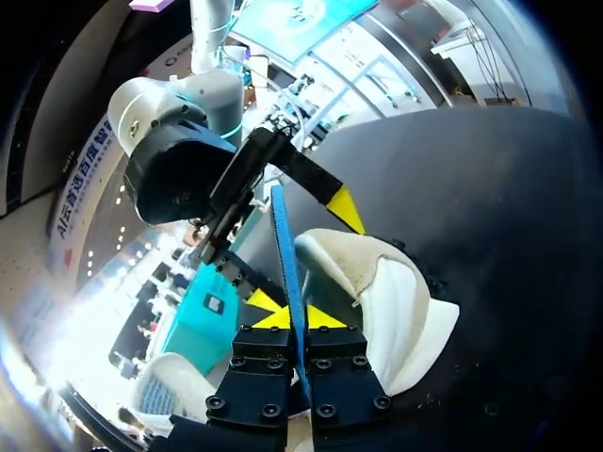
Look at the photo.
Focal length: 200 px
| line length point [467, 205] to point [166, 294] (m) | 5.46 |
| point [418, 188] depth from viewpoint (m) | 0.22 |
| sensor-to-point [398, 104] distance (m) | 2.19 |
